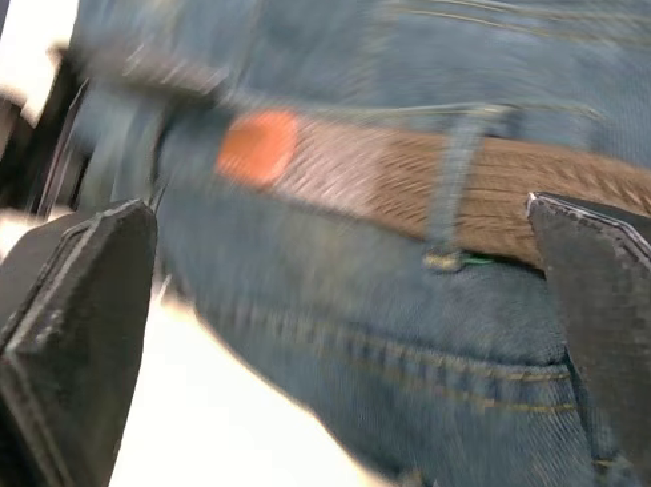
farther item, the spot at (226, 398) vs the spot at (378, 156): The spot at (226, 398)
the spot at (486, 87) camera range: 16.7 centimetres
farther one between the spot at (325, 301) and the spot at (405, 214): The spot at (325, 301)
